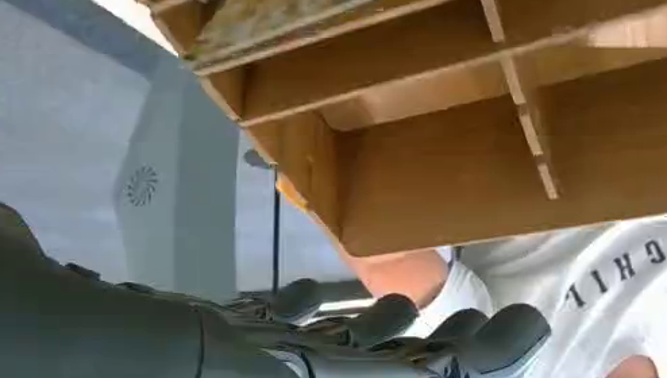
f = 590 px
From this vantage point, how far off is point (320,35)?
a: 17.9 cm
b: 11.0 cm
c: 29.2 cm
a
Could you estimate how far point (629,6) is from the camera?
a: 25.4 cm
b: 15.7 cm
b
Q: distance between point (320,35) and point (220,195)?
a: 574.3 cm
b: 343.2 cm
c: 205.1 cm
d: 122.5 cm
d
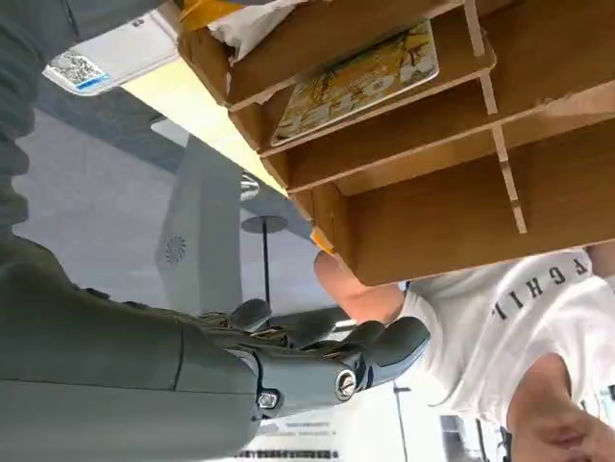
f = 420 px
From this vantage point, how far off is point (260,199)?
a: 220.0 cm
b: 336.8 cm
c: 143.7 cm
d: 515.5 cm
a
Could you estimate how far point (73,79) is from the camera?
a: 21.9 cm
b: 11.0 cm
a
Q: distance between point (73,79) and point (260,199)?
a: 83.8 cm
b: 198.7 cm
c: 129.0 cm
d: 54.4 cm
b
